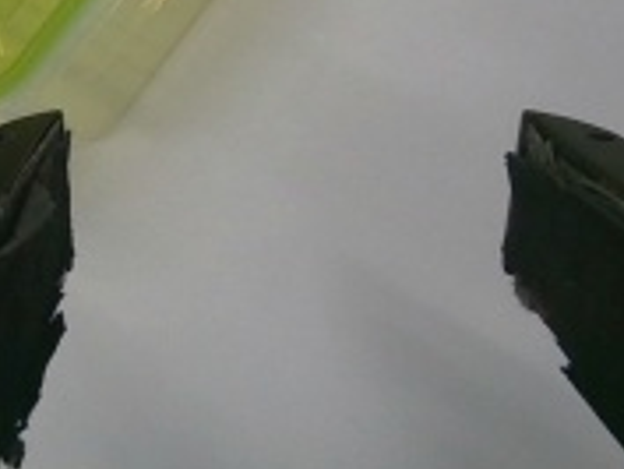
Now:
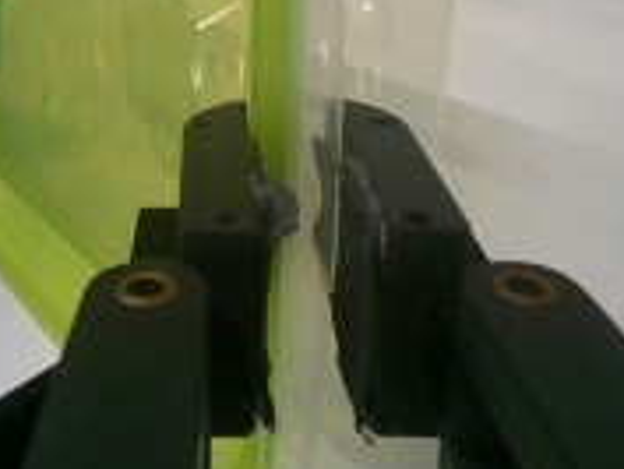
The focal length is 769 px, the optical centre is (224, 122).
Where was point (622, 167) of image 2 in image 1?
[279, 9]
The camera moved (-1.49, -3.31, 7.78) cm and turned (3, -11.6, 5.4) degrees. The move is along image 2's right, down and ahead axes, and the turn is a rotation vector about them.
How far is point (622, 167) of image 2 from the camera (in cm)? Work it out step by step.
Same point in image 1: (279, 9)
Lens distortion: small
With the camera's turn undone = (279, 9) rotated by (-3, 11.6, -5.4) degrees = (429, 34)
Disparity in x = 429 - 622 = -193 px
Pixels from centre = 429 - 224 = 205 px
Depth = (focal length · move right - pixels from centre · move ahead) / disparity = (769 · (-1.49) - 205 · 7.78) / (-193) = (-1145.81 - 1594.9) / (-193) = -2740.71 / (-193) = 14.2 cm
